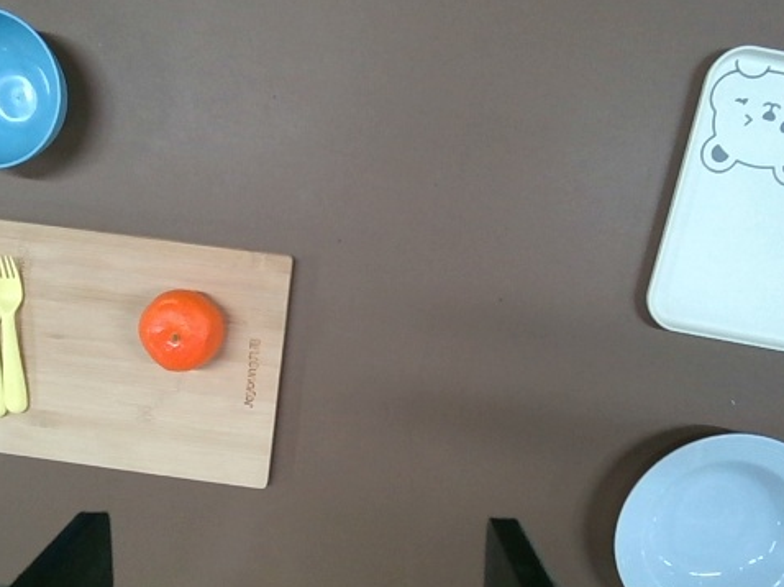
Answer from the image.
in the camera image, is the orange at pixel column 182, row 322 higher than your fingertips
yes
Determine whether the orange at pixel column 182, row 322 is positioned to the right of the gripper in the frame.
no
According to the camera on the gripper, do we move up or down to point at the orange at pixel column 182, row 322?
up
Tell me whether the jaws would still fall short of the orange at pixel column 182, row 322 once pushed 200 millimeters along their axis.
yes
